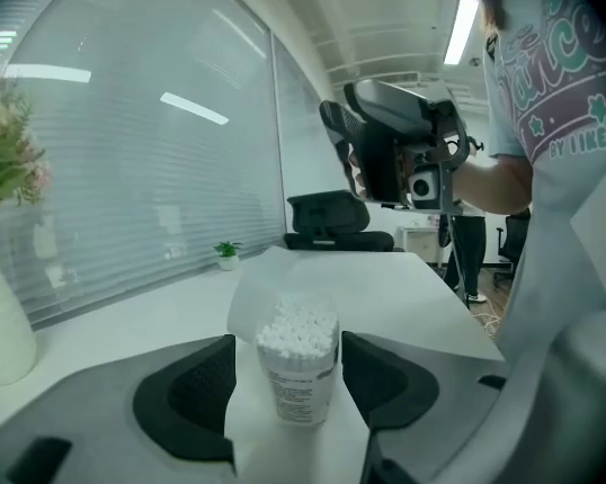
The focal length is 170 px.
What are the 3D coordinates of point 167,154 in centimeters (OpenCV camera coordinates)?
(-35.6, -24.2, 34.9)

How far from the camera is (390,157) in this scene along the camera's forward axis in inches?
6.10

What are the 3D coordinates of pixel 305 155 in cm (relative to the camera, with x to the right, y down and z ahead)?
(2.9, -65.2, 121.9)

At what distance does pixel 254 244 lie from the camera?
697mm

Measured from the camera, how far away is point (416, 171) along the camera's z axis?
0.509ft

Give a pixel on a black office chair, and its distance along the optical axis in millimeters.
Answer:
(333, 216), 610 millimeters

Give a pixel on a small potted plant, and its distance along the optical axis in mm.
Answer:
(226, 253), 458 mm

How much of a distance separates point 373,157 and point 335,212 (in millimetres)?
452

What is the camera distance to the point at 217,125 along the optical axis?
496mm

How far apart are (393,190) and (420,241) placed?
114.70 inches

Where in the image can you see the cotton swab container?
[299,361]

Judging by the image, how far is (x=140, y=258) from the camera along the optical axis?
0.974 ft

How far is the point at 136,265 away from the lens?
0.945 ft

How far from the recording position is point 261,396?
9.6cm

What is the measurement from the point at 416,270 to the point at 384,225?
2.580 m

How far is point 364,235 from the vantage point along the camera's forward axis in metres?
0.627

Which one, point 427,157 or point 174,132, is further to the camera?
point 174,132

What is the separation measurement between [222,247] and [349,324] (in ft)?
1.333

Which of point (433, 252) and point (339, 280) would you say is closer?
point (339, 280)

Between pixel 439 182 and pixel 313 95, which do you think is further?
pixel 313 95
